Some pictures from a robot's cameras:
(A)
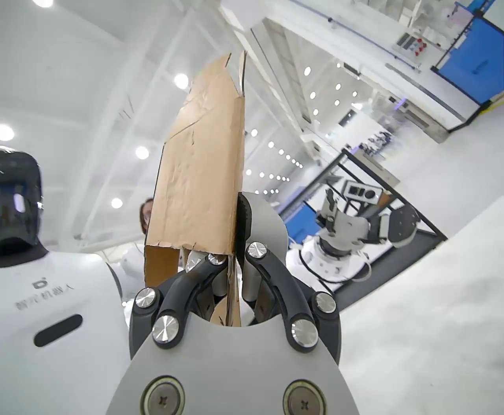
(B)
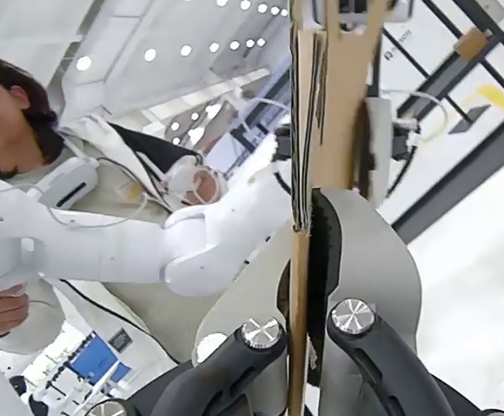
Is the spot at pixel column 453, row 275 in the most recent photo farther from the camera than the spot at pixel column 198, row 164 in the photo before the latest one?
Yes
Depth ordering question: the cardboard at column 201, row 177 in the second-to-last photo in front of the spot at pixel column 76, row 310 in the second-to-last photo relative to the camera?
Yes
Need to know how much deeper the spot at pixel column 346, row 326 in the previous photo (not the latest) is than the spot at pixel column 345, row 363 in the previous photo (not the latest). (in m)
0.103 m
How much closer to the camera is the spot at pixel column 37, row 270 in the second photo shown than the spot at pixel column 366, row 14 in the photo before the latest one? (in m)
2.116 m
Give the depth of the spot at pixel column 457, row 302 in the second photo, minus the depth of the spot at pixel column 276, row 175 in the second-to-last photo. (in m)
-5.650 m
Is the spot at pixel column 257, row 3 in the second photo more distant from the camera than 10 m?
No
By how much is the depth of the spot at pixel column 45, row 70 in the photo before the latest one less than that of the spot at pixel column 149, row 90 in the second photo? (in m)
3.879 m
